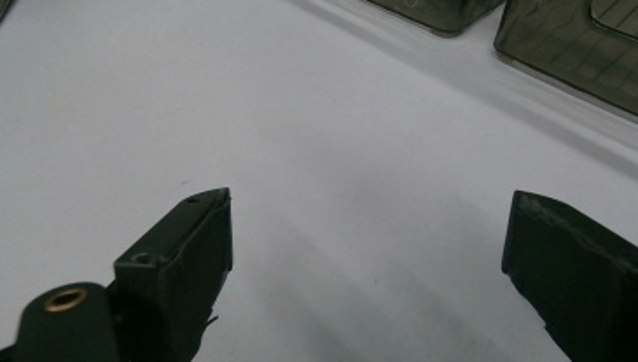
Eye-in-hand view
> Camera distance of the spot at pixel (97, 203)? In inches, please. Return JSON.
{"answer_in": 6.3}
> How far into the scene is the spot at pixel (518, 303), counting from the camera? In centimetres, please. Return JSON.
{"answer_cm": 11.9}
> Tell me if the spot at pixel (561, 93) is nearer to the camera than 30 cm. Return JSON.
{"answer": true}
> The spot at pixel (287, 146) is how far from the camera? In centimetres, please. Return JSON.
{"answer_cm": 16.9}
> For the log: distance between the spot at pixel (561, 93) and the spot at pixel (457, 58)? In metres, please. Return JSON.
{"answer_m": 0.052}
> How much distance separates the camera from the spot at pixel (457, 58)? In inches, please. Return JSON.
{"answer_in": 7.6}
